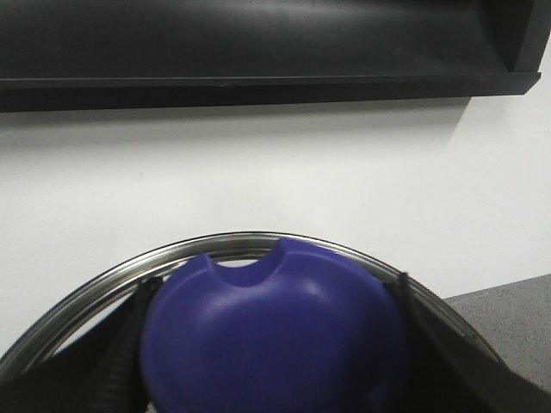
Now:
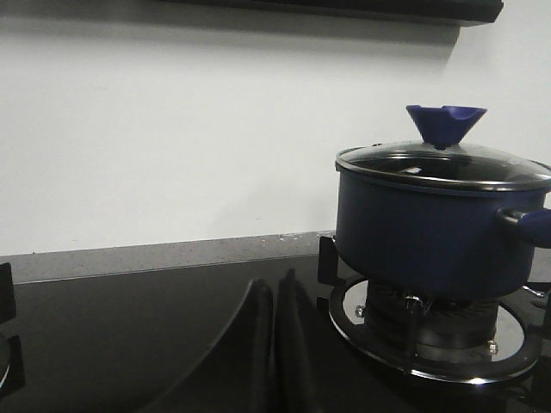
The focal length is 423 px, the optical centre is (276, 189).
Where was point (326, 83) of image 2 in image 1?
[304, 172]
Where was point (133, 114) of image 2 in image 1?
[33, 245]
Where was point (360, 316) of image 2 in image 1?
out of view
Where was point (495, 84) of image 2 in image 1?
[510, 148]
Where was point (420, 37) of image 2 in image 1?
[427, 102]
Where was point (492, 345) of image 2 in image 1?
out of view
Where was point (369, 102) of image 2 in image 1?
[358, 187]
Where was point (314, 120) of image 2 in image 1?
[288, 217]
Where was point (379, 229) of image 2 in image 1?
out of view
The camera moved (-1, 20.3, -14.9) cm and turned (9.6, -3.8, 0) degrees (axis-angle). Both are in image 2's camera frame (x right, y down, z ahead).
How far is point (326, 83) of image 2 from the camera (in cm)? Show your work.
Match in image 1: (304, 172)
Lens distortion: small
With the camera's turn undone = (304, 172) rotated by (-9.6, 3.8, 0) degrees = (333, 243)
Shift in y = 243 - 83 = 160 px
Pixels from centre = 243 - 189 = 54 px
Depth = (focal length * move down - pixels from centre * move ahead) / shift = (423 * 20.3 - 54 * (-14.9)) / 160 = (8586.9 - (-804.6)) / 160 = 9391.5 / 160 = 58.7 cm
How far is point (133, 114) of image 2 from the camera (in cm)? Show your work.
Match in image 1: (33, 245)
Lens distortion: small
With the camera's turn undone = (33, 245) rotated by (-9.6, 3.8, 0) degrees = (61, 316)
Shift in y = 316 - 114 = 202 px
Pixels from centre = 316 - 189 = 127 px
Depth = (focal length * move down - pixels from centre * move ahead) / shift = (423 * 20.3 - 127 * (-14.9)) / 202 = (8586.9 - (-1892.3)) / 202 = 10479.2 / 202 = 51.9 cm
